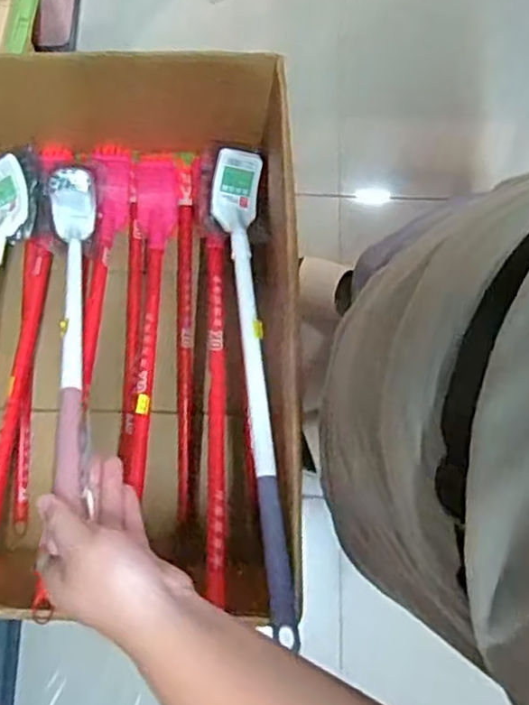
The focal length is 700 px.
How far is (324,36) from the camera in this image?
157.4 cm

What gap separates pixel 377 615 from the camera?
2.244 ft

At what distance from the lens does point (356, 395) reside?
19.94 inches

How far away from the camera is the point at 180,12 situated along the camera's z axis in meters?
1.496

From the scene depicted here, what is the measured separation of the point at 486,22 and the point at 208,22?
26.72 inches

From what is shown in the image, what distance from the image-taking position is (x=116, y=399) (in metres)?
0.965

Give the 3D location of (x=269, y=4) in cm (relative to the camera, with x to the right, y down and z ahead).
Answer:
(1.1, -82.1, 153.4)

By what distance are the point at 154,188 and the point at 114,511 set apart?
46.3 centimetres

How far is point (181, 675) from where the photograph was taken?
1.379 ft

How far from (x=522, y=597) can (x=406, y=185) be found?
4.456 ft

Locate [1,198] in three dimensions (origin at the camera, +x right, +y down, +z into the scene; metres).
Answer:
(-0.331, -0.197, 0.835)

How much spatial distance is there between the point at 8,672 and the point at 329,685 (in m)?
1.113

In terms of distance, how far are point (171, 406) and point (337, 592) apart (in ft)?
1.207

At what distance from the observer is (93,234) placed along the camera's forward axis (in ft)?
2.700

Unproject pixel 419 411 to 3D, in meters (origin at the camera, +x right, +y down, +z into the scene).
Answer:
(0.079, 0.026, 0.384)

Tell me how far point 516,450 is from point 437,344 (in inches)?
3.46

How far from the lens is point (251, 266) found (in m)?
0.798

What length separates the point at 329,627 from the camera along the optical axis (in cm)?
68.1
